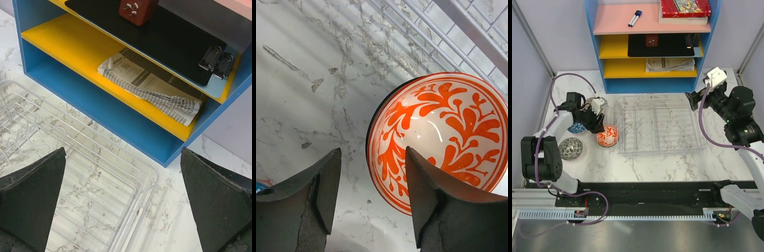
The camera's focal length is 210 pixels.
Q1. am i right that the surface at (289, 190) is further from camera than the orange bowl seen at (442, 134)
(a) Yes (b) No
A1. b

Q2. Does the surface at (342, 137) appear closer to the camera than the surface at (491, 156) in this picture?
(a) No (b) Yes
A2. a

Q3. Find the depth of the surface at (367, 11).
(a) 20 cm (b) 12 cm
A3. a

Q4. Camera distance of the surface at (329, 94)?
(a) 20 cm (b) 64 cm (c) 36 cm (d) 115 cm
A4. a

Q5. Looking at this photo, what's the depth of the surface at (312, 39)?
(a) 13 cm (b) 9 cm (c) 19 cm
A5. c

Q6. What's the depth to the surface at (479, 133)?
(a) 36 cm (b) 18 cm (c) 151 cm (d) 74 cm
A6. b

